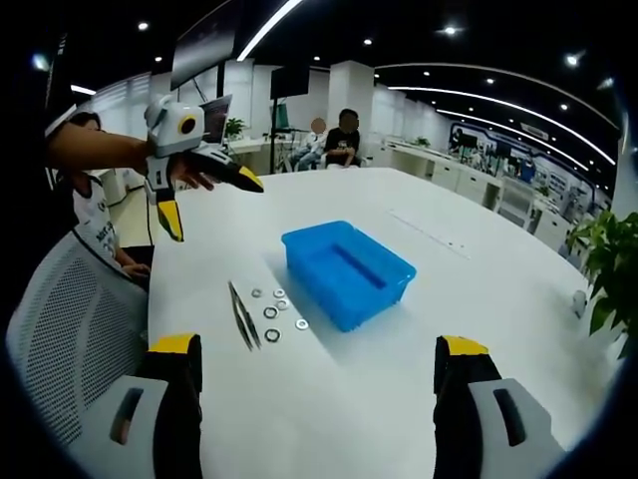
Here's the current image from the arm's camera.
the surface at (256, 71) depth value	3.09 m
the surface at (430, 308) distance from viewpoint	0.27 m
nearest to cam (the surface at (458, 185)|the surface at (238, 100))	the surface at (458, 185)
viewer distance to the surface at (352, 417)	0.14 m
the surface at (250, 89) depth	3.26 m
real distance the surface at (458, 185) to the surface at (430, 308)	2.51 m
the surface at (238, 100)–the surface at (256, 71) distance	0.75 m
